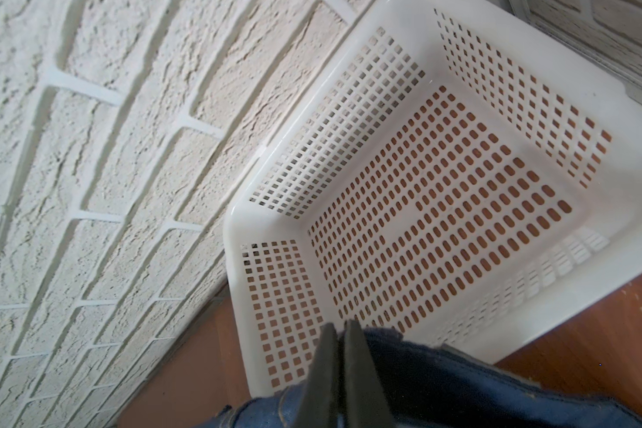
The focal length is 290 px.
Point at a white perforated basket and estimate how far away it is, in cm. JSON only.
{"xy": [466, 187], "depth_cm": 28.6}
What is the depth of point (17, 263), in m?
0.311
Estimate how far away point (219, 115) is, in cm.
29.4
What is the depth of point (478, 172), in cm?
28.0
